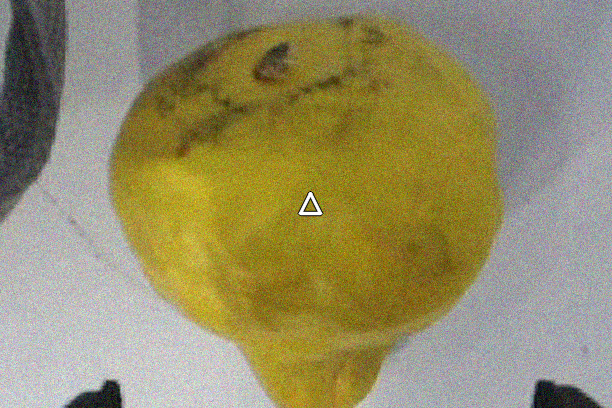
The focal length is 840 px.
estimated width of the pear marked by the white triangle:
0.066 metres.
